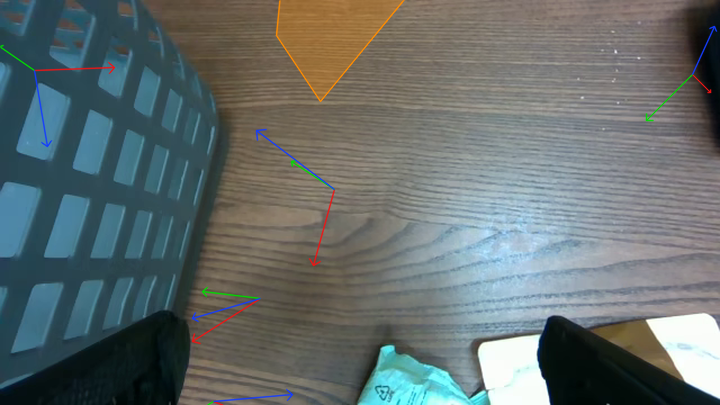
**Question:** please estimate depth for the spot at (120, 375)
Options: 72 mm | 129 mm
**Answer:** 72 mm

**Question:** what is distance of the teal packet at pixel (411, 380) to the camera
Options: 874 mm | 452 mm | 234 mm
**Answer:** 234 mm

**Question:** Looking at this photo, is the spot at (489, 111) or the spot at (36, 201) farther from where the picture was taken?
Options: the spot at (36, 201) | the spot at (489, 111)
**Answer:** the spot at (489, 111)

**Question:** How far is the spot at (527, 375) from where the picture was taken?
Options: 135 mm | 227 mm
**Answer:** 227 mm

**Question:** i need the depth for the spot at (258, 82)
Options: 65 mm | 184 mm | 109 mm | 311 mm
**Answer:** 311 mm

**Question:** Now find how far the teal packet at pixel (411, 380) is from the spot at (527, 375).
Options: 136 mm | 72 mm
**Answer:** 72 mm

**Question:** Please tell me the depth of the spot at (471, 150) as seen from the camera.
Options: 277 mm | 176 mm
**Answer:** 277 mm

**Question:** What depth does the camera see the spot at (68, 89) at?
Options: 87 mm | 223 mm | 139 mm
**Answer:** 139 mm

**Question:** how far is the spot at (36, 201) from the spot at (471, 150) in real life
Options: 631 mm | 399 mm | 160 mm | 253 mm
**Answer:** 253 mm

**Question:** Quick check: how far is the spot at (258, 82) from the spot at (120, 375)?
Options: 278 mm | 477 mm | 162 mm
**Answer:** 278 mm

